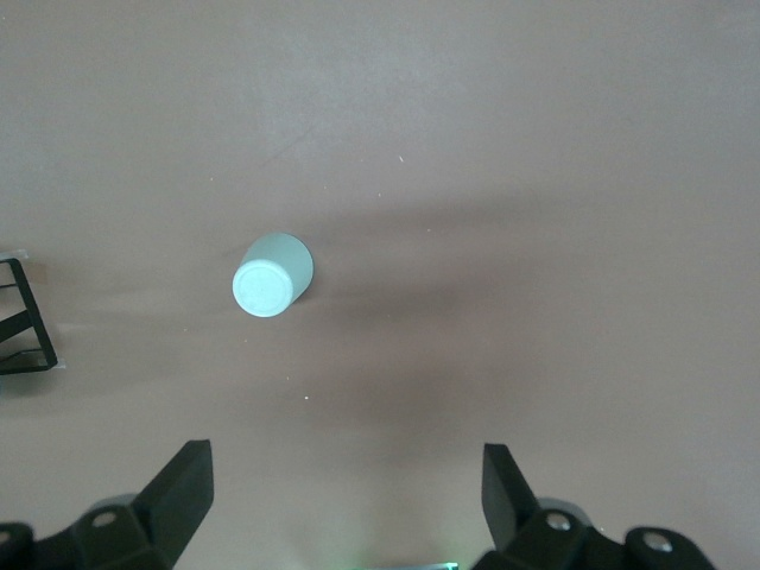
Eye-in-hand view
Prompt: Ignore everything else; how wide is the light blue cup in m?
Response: approx. 0.064 metres

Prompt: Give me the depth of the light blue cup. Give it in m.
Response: approx. 0.418 metres

